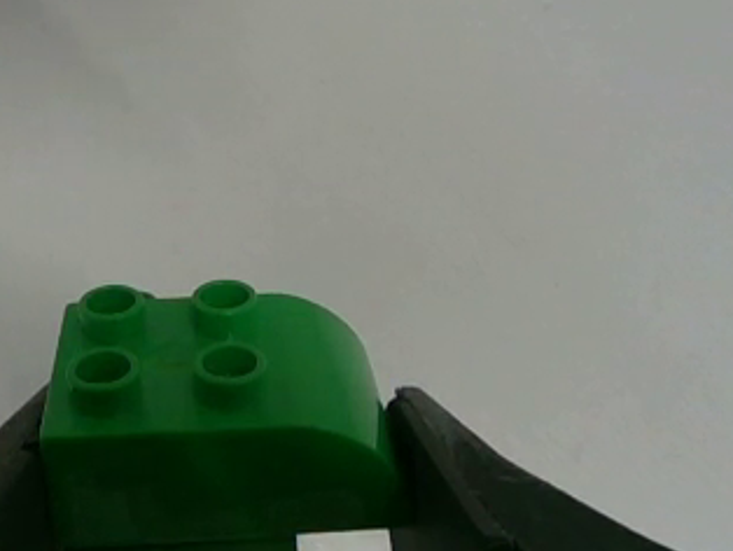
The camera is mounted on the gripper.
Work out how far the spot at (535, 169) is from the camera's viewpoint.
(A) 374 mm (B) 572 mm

A

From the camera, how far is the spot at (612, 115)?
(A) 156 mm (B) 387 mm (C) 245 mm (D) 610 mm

B

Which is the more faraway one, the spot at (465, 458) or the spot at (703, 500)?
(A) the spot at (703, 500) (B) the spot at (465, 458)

A

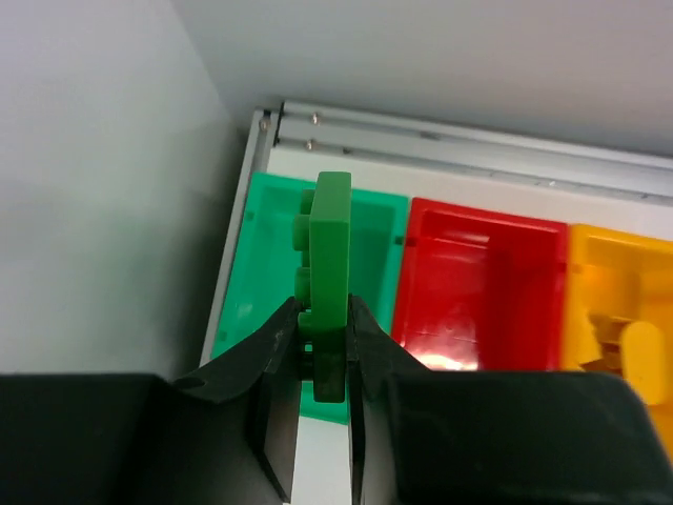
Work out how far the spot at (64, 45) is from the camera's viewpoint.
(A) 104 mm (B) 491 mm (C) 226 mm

C

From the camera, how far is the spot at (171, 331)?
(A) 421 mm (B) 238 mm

A

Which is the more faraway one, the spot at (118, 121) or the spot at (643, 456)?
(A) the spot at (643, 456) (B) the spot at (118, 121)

B

